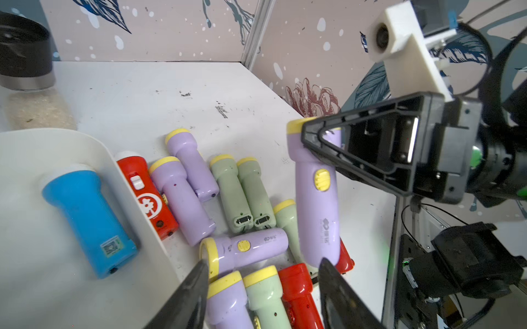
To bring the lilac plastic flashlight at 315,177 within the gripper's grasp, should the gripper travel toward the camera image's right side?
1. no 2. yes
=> 2
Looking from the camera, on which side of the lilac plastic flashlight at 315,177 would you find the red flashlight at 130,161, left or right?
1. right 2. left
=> 2
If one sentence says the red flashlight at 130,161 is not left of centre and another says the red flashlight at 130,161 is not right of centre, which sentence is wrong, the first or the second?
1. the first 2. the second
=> 1
